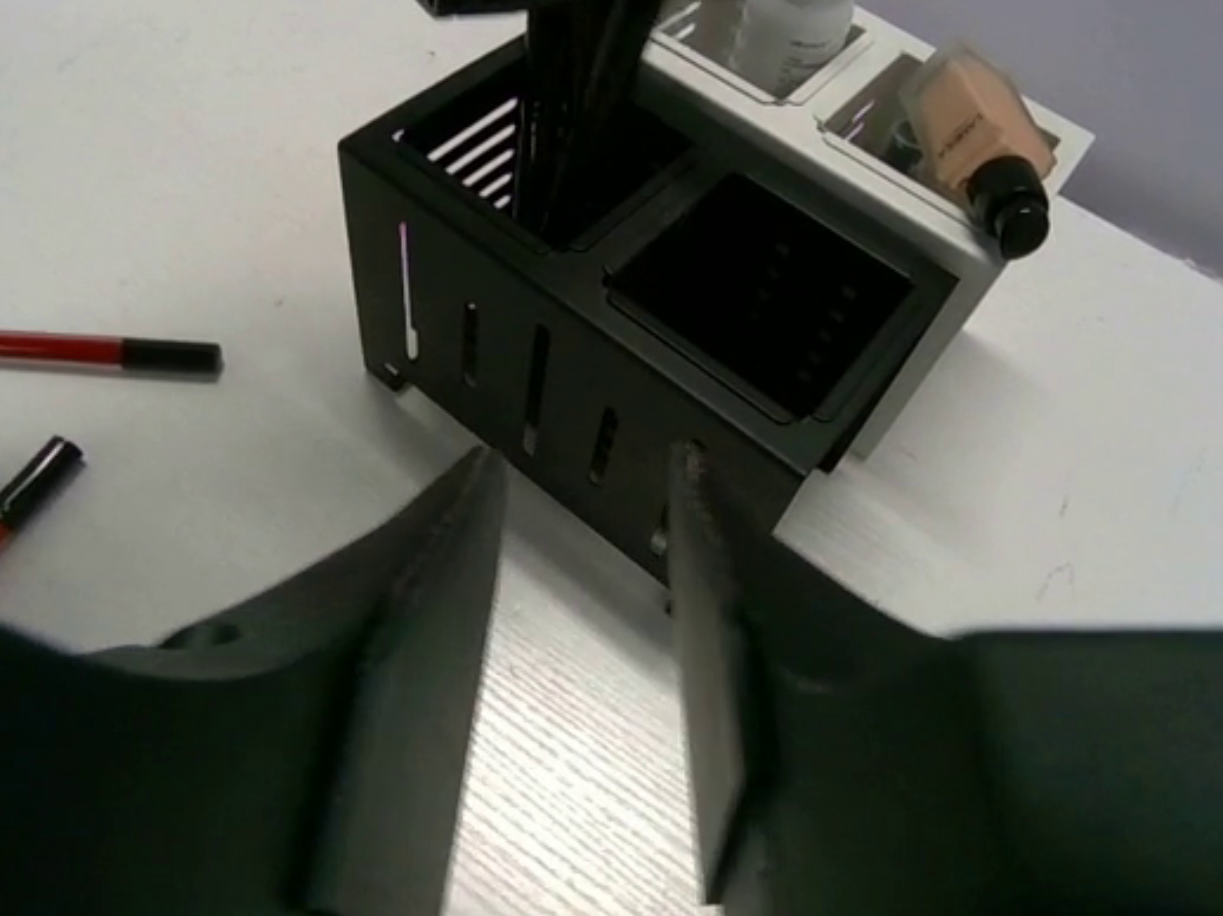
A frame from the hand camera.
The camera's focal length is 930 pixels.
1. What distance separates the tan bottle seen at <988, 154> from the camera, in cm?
32 centimetres or so.
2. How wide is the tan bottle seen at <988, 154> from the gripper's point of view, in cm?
Approximately 4 centimetres.
